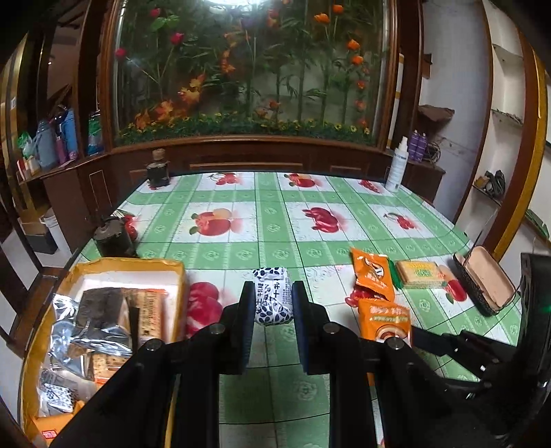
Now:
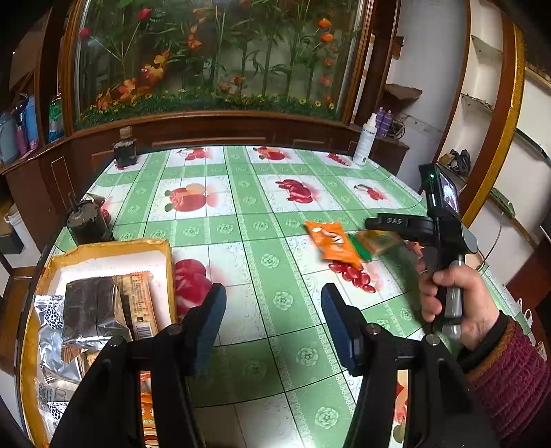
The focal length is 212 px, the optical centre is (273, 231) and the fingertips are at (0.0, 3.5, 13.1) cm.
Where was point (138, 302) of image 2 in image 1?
[147, 317]
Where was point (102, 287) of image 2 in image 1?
[111, 298]
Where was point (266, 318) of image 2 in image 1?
[270, 347]
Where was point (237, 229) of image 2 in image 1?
[256, 256]
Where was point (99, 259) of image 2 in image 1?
[119, 272]
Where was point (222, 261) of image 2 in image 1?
[236, 287]
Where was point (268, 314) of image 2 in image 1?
[273, 343]
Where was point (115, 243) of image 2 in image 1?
[134, 260]
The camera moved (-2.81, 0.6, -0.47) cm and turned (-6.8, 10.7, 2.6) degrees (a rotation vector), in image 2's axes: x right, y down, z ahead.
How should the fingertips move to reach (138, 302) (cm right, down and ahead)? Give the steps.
In image 1: (147, 317)
Lens distortion: significant, but it mostly cancels in the depth
Corrected for the turn = (147, 317) rotated by (6.8, -10.7, -2.6) degrees = (98, 306)
Disparity in x = 98 - 138 = -40 px
Pixels from centre = 98 - 273 = -175 px
Depth = (focal length · move right - pixels from centre · move ahead) / disparity = (212 · (-2.81) - (-175) · (-0.47)) / (-40) = (-595.72 - 82.25) / (-40) = -677.97 / (-40) = 16.9 cm
Right of the camera ≈ -13.4 cm
Down from the camera ≈ 7.0 cm
Offset = (right, down, depth) - fingertips = (-13.4, 7.0, 16.9) - (0.0, 3.5, 13.1) = (-13.4, 3.5, 3.8) cm
Between the fingers? no
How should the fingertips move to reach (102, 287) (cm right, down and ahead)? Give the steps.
In image 1: (111, 298)
Lens distortion: significant, but it mostly cancels in the depth
Corrected for the turn = (111, 298) rotated by (6.8, -10.7, -2.6) degrees = (48, 290)
Disparity in x = 48 - 102 = -54 px
Pixels from centre = 48 - 273 = -225 px
Depth = (focal length · move right - pixels from centre · move ahead) / disparity = (212 · (-2.81) - (-225) · (-0.47)) / (-54) = (-595.72 - 105.75) / (-54) = -701.47 / (-54) = 13.0 cm
Right of the camera ≈ -14.5 cm
Down from the camera ≈ 4.7 cm
Offset = (right, down, depth) - fingertips = (-14.5, 4.7, 13.0) - (0.0, 3.5, 13.1) = (-14.5, 1.2, -0.1) cm
Between the fingers? no
